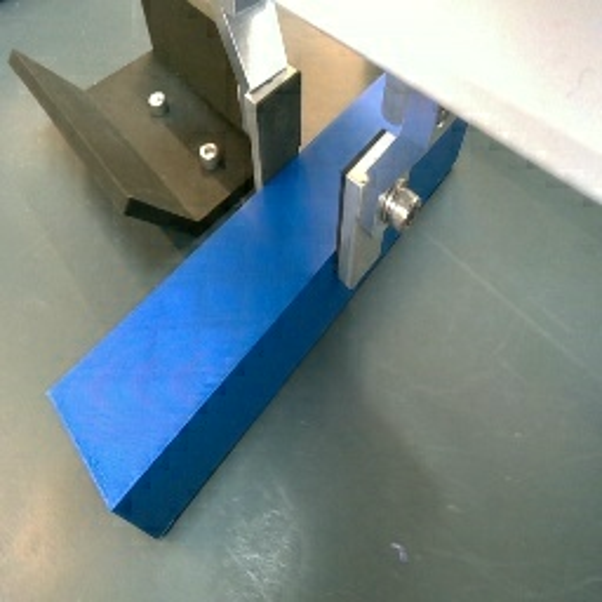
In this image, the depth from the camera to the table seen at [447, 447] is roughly 14.0 cm.
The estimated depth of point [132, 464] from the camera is 9.9 cm.
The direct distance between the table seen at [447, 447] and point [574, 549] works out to 4.6 cm.
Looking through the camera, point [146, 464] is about 9.9 cm away.
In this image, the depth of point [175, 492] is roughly 11.8 cm.
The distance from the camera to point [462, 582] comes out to 12.1 cm.
